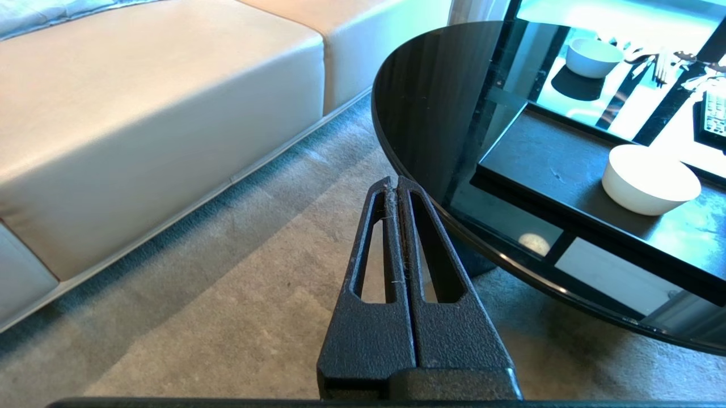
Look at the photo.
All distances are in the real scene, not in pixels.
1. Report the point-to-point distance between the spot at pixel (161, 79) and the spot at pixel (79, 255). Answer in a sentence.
The distance of the spot at pixel (161, 79) from the spot at pixel (79, 255) is about 38.0 centimeters.
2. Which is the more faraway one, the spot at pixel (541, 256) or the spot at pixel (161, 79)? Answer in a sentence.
From the camera's viewpoint, the farther of the spot at pixel (541, 256) and the spot at pixel (161, 79) is the spot at pixel (161, 79).
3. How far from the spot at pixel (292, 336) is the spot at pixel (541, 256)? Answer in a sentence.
The spot at pixel (541, 256) and the spot at pixel (292, 336) sit about 57.5 centimeters from each other.
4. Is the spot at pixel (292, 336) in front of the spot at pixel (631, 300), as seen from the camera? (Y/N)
N
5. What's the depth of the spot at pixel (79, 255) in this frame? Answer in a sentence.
The distance from the camera to the spot at pixel (79, 255) is 71.0 centimeters.
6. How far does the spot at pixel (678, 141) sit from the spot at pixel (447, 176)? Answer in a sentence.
Measured point to point, the spot at pixel (447, 176) and the spot at pixel (678, 141) are 48.0 centimeters apart.
